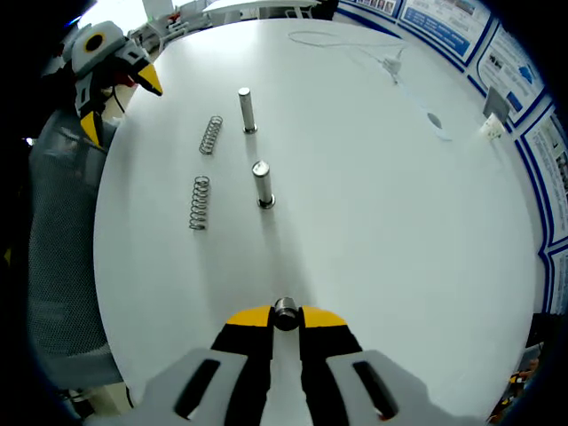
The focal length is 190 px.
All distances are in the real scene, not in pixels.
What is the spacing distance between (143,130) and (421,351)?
1.579 ft

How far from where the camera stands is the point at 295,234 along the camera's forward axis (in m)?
0.166

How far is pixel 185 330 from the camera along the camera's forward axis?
0.134m

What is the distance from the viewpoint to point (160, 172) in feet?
0.591

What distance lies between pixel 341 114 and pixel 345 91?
0.066 metres

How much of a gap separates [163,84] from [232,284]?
39.7 cm

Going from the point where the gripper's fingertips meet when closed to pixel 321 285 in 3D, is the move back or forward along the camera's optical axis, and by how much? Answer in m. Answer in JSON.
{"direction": "forward", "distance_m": 0.028}

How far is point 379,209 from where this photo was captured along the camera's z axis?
0.176 metres

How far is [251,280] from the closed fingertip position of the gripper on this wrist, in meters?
0.045

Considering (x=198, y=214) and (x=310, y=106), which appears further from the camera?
(x=310, y=106)

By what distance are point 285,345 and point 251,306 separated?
0.153 feet

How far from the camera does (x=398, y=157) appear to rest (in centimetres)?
19.9

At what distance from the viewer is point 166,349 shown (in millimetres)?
125

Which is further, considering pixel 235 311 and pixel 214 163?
pixel 214 163

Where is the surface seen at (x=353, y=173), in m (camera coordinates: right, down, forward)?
(0.071, -0.049, 0.187)

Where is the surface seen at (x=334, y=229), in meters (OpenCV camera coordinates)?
(0.043, 0.009, 0.168)

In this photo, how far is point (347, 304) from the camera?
14.9 centimetres

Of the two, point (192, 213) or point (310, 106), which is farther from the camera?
point (310, 106)

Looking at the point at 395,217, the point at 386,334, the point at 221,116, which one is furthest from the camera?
the point at 221,116

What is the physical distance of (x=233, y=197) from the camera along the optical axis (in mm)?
174

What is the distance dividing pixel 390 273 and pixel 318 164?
0.133m

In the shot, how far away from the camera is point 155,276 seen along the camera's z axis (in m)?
0.147

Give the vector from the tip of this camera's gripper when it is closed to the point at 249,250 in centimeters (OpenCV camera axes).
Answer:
(-3.7, -3.4, 3.4)

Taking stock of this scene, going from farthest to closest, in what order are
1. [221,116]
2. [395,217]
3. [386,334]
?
1. [221,116]
2. [395,217]
3. [386,334]

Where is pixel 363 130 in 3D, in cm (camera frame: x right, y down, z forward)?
(9.8, -11.4, 20.7)

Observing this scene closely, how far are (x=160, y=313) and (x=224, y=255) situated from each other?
96mm

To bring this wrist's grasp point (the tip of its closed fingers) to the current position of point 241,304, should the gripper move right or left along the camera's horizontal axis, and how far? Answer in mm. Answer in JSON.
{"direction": "left", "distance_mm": 43}
